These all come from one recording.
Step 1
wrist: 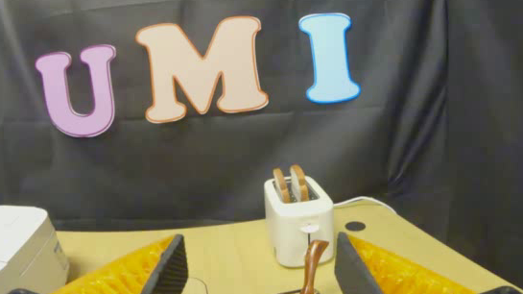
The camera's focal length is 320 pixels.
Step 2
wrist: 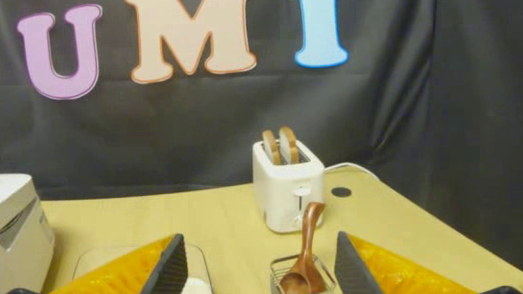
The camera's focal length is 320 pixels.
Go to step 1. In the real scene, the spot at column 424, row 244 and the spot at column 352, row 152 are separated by 40.2 centimetres, point to point.
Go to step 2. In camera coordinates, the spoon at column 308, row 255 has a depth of 45.0 centimetres.
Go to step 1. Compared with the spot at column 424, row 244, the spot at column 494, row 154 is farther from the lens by 14.9 centimetres.
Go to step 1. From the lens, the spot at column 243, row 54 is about 84.0 centimetres away.
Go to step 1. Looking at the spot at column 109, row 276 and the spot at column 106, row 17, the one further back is the spot at column 106, row 17.
